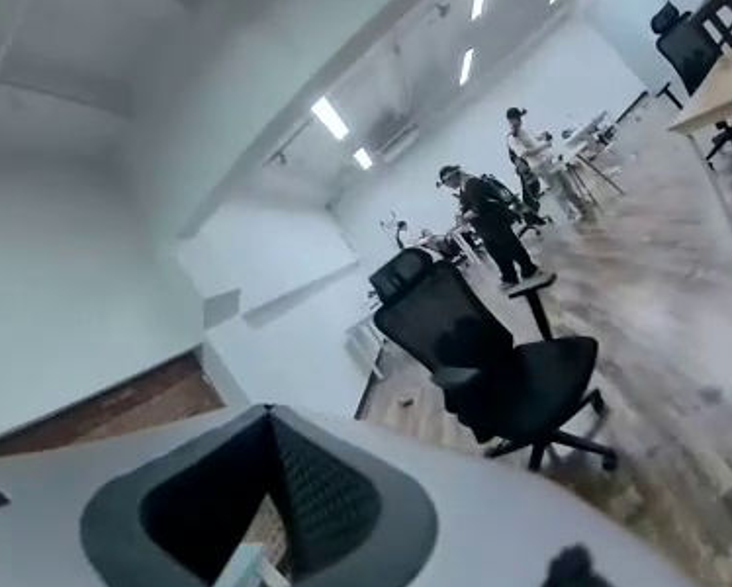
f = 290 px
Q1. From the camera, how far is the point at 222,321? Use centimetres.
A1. Depth: 190.7 cm.

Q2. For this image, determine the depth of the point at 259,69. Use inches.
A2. Roughly 54.6 in.

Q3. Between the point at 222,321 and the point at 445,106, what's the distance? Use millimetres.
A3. It's about 6368 mm.

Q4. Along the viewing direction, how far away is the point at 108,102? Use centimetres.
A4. Maybe 129.5 cm.

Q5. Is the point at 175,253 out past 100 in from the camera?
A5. No

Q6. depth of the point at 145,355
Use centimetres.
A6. Maybe 129.7 cm.

